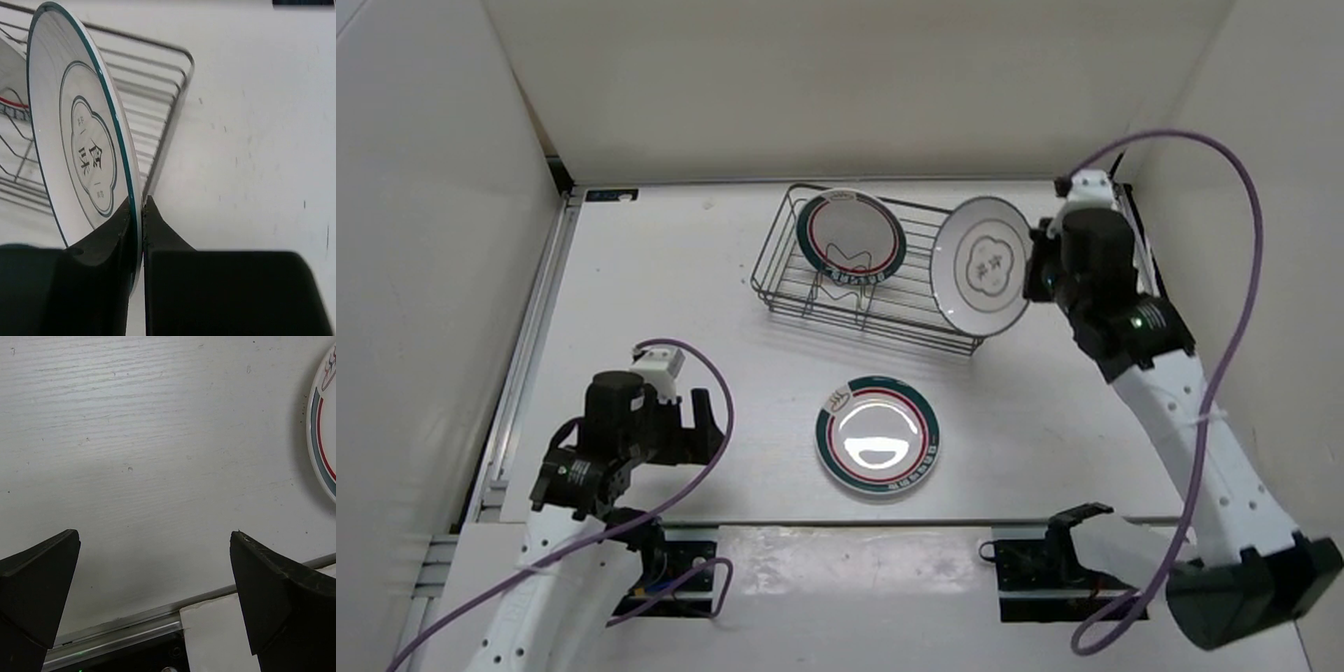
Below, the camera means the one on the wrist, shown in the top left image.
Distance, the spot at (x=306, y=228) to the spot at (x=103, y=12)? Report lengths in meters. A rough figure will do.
0.50 meters
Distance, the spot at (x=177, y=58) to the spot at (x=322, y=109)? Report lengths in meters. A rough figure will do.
0.25 meters
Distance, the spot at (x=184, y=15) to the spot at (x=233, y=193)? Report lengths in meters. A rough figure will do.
0.33 meters
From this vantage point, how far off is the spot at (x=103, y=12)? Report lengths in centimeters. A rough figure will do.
50 centimeters
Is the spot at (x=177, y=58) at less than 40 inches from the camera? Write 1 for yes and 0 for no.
1
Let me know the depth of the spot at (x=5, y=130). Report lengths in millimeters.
444 millimeters
